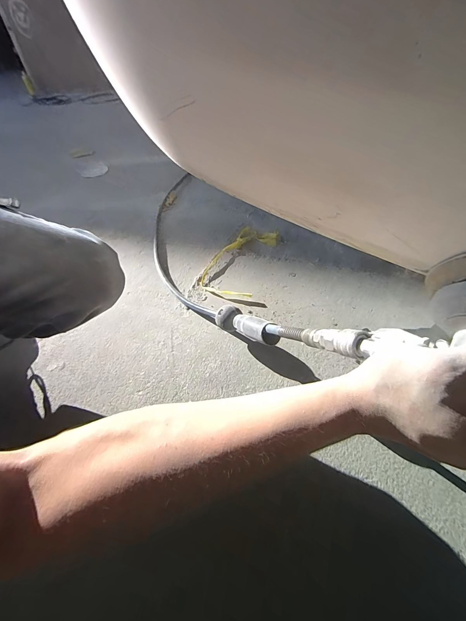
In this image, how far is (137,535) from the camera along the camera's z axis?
13.73 inches

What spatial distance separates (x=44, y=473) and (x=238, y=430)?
0.136 m

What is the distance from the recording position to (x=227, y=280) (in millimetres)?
659

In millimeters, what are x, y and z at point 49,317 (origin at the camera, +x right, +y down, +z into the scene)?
(-228, 8, 357)

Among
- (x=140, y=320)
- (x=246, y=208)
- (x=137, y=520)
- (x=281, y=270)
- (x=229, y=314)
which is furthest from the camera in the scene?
(x=246, y=208)

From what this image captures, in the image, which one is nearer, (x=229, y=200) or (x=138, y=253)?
(x=138, y=253)

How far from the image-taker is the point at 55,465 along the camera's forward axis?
199 millimetres

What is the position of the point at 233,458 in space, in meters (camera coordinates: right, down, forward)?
(0.000, 0.097, 0.188)

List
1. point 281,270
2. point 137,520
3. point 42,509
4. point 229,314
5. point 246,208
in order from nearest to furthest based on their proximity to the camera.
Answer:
point 42,509
point 137,520
point 229,314
point 281,270
point 246,208

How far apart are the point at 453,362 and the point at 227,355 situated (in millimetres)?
382

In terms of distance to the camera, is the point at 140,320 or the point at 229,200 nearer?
the point at 140,320

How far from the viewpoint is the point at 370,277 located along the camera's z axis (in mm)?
619

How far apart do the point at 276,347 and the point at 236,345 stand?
0.241 ft

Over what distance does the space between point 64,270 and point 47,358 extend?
283 mm

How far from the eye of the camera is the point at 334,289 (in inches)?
23.64

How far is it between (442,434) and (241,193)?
23.4cm

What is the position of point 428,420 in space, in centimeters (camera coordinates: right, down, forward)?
(11.0, 6.2, 16.0)

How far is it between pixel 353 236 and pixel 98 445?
0.812ft

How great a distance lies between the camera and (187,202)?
95.3cm

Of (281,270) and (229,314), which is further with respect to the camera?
(281,270)

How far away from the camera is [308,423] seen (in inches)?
7.42

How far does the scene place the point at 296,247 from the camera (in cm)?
73.2

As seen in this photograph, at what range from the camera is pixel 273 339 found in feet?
1.362
